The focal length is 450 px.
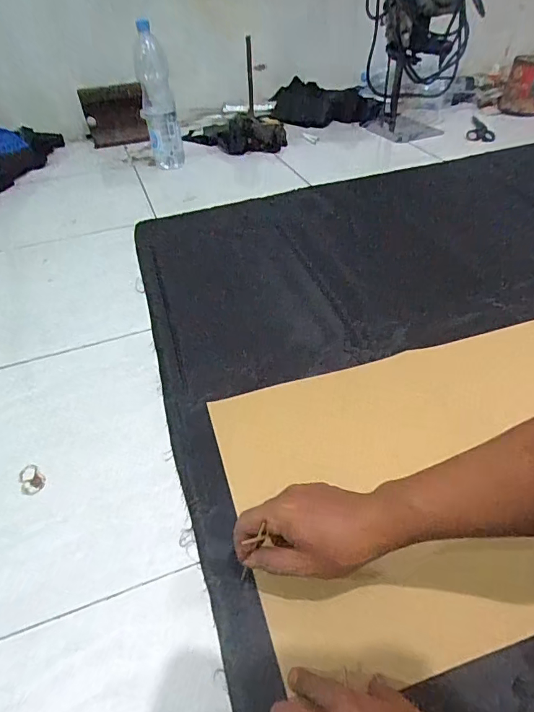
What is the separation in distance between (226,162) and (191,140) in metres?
0.150

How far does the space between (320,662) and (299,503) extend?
0.141m

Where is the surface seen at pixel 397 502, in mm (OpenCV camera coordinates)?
(100, 112, 342)

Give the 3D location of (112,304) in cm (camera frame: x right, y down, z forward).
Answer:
(-26.7, -8.8, 77.1)

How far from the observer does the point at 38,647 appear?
0.398 meters

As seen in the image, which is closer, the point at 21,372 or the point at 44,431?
the point at 44,431

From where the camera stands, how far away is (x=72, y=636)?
0.404 meters

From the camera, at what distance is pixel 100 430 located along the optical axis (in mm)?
580

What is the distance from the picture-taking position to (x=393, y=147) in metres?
1.336

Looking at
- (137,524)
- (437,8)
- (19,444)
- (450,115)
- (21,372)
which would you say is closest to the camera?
(137,524)

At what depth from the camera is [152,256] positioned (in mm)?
893

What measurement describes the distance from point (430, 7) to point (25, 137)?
1.137m

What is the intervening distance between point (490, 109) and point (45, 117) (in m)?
1.440

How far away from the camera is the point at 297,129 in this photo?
1.362 meters

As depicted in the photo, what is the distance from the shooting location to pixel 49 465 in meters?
0.540

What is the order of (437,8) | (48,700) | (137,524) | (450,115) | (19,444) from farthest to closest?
(450,115) > (437,8) > (19,444) > (137,524) > (48,700)

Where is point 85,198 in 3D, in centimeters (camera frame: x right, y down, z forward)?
(-45.9, -39.9, 113.1)

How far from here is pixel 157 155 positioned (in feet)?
3.939

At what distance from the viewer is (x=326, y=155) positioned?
54.90 inches

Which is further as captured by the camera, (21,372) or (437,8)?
(437,8)

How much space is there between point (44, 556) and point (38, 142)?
1.272 m

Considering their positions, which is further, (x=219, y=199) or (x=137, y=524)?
(x=219, y=199)

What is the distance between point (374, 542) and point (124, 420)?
0.375 metres
